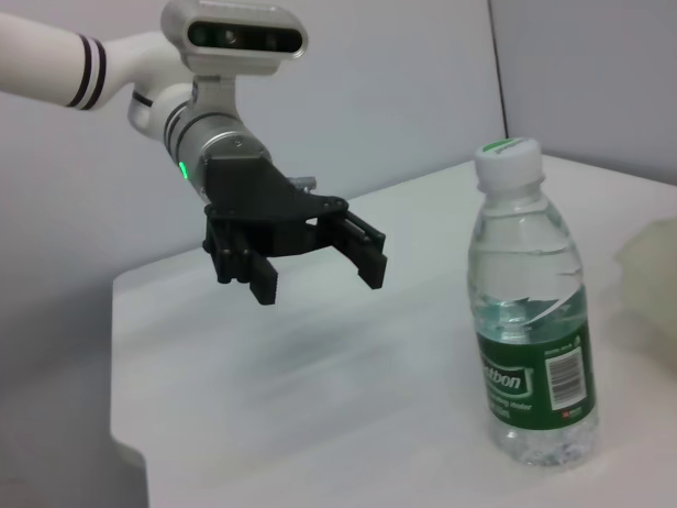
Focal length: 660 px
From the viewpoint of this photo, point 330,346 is fifty-five centimetres away.
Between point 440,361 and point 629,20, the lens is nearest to point 440,361.
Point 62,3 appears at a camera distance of seventy-six centimetres.
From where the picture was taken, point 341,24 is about eighty-eight centimetres away.
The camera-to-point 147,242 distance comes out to eighty-seven centimetres.
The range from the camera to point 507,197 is thirty-one centimetres.
